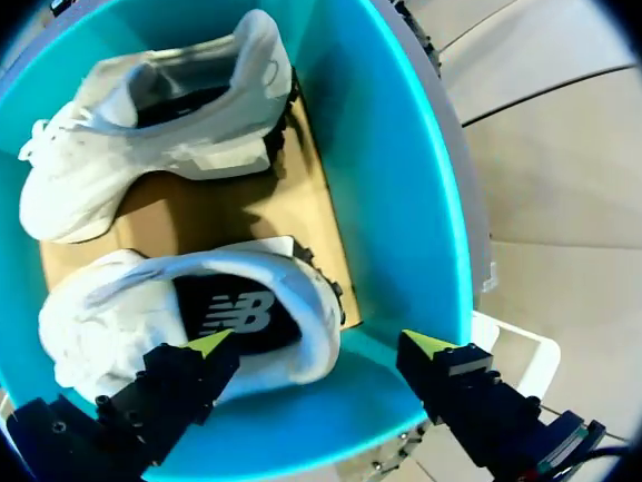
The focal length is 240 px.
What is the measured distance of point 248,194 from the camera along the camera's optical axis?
0.645ft

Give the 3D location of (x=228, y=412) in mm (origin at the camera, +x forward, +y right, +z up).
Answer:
(113, -59, -110)

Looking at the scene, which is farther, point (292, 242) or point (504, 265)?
point (504, 265)

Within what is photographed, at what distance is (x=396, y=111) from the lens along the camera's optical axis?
0.100 m

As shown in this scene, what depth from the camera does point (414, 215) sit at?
112 mm

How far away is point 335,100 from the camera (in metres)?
0.152

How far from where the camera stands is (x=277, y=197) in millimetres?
204

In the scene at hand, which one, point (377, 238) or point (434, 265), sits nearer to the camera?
point (434, 265)

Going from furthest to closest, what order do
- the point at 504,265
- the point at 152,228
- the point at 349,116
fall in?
the point at 504,265
the point at 152,228
the point at 349,116

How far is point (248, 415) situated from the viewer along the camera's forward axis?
0.361 feet

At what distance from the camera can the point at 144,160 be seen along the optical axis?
0.109m

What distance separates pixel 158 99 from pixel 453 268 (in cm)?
23.2

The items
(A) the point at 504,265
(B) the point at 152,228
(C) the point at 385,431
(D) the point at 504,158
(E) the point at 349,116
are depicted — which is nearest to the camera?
(C) the point at 385,431

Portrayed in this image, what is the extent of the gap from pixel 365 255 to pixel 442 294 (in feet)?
0.263

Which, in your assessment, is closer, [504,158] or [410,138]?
[410,138]

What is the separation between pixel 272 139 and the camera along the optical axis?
17.1 cm

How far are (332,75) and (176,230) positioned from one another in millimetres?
179

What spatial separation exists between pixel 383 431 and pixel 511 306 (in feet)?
4.497

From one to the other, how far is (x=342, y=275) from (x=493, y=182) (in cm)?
118.0

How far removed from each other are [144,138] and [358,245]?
0.548 feet

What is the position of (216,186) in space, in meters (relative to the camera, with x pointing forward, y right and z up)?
(0.189, -0.092, 0.048)

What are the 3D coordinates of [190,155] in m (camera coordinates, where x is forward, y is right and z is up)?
(0.130, -0.085, 0.056)

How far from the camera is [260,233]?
0.199 metres
